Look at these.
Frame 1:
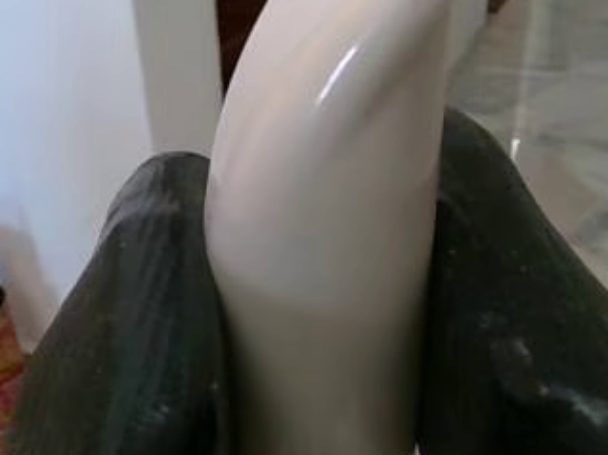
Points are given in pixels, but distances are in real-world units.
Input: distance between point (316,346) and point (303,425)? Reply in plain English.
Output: That's roughly 11 millimetres.
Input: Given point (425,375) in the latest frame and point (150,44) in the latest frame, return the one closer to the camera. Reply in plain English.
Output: Pretty sure it's point (425,375) in the latest frame.
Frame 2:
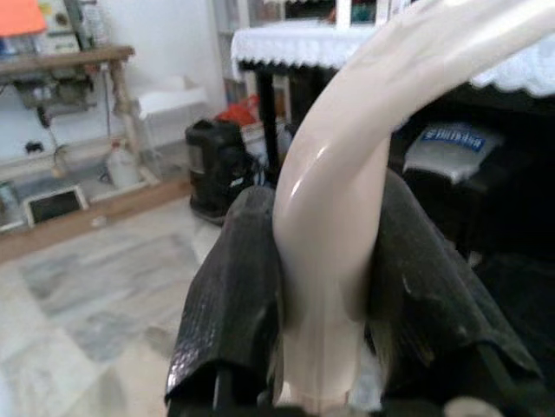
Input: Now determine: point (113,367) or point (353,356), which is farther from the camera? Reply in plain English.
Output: It's point (113,367).
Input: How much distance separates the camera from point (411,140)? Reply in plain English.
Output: Estimated at 942 millimetres.
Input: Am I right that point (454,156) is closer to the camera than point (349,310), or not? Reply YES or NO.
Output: NO.
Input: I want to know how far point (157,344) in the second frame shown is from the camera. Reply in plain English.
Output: Looks like 978 millimetres.
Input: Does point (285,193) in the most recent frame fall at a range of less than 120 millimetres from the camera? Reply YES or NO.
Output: YES.
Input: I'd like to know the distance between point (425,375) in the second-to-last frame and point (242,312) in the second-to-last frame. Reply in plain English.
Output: That's roughly 22 millimetres.
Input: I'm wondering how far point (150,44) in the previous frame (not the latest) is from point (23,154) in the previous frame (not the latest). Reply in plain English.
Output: Around 230 millimetres, point to point.
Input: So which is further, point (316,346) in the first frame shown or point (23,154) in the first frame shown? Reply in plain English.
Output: Looks like point (23,154) in the first frame shown.
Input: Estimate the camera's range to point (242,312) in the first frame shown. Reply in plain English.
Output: It's about 65 millimetres away.
